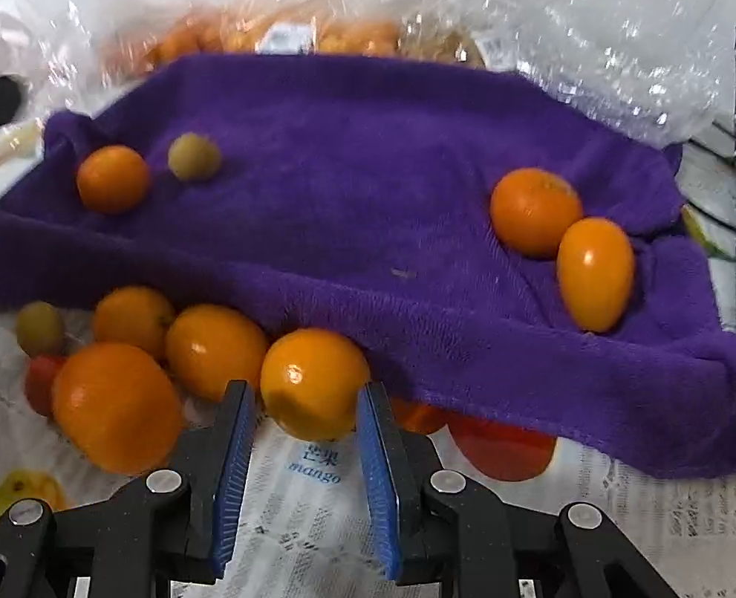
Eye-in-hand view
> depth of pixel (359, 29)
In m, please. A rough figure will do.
I'd estimate 0.33 m.
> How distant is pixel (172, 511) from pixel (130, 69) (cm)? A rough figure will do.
My estimate is 41 cm.
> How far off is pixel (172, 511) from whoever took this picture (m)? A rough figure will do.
Around 0.07 m.
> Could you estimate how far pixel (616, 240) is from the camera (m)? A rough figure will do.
About 0.15 m.
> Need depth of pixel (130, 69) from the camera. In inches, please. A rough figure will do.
13 in from the camera.
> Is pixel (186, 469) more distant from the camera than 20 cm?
No.
